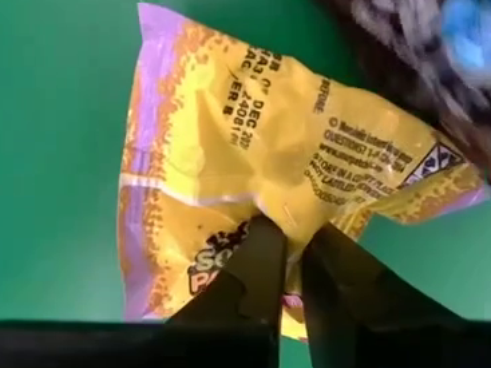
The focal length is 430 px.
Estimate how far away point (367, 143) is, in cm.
8.6
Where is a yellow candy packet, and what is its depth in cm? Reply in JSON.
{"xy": [258, 138], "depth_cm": 8.8}
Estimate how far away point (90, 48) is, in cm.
9.0
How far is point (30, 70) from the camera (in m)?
0.093
